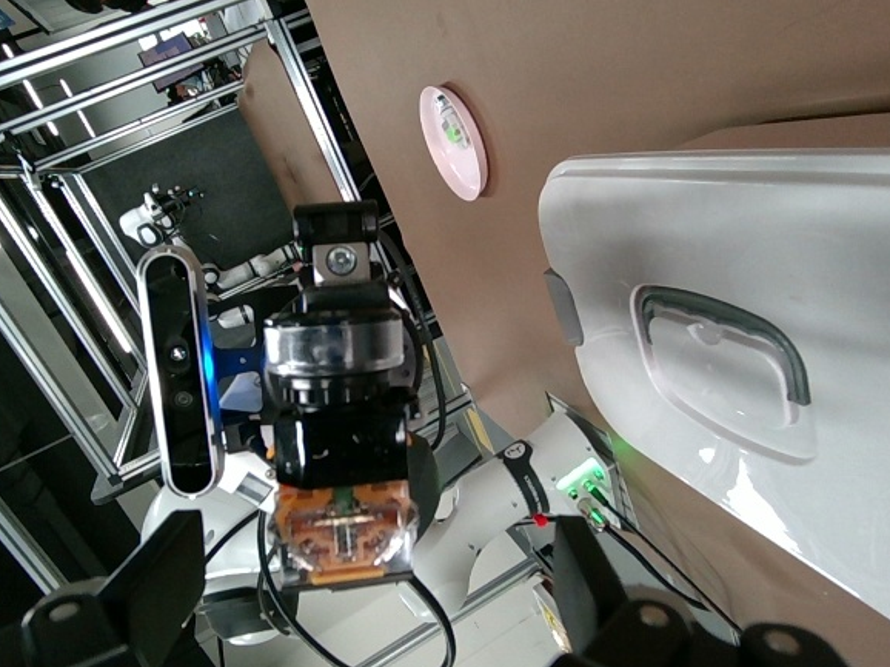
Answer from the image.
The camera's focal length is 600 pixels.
Prompt: If you counted objects on each side of the photo's vertical midline, which side's count, left or right, would include the grey handle located at 732,319?
Response: right

Prompt: A horizontal scan of the image sees the switch located at 336,530 before the grey handle located at 732,319. At which edge, right or left, does the scan finish?
Response: right

